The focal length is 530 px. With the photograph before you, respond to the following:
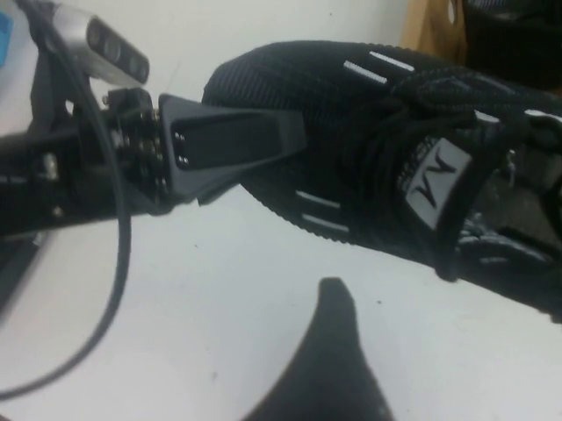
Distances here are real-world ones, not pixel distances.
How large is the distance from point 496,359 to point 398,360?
0.265 ft

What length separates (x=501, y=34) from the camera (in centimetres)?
44.9

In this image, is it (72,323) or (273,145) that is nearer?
(273,145)

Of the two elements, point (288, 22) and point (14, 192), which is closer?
point (14, 192)

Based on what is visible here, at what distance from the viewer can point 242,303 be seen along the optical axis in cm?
57.7

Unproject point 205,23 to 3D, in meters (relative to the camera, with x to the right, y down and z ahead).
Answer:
(-0.103, -0.291, 0.798)

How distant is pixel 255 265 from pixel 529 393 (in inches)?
11.54

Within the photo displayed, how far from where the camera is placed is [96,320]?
27.13 inches

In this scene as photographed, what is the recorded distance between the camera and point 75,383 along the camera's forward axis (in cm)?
66.7

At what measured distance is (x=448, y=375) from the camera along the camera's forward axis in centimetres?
44.3

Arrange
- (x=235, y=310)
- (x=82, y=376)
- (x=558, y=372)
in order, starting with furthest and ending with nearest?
(x=82, y=376) > (x=235, y=310) > (x=558, y=372)

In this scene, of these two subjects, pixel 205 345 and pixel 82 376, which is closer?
pixel 205 345

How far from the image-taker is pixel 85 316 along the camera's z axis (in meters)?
0.703

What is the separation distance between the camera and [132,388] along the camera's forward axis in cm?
61.6

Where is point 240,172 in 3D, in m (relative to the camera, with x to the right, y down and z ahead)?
(-0.018, -0.023, 0.277)

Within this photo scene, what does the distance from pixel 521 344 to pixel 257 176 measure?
0.270 m

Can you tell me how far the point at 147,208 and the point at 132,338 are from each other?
1.352 feet

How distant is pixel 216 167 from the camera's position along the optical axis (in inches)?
10.66

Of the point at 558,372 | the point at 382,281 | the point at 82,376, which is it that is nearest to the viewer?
the point at 558,372

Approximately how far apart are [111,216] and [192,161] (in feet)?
0.179

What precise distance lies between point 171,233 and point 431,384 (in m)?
0.367

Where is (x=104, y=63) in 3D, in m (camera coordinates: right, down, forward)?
(-0.101, -0.092, 0.319)

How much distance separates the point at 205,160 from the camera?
0.888 feet
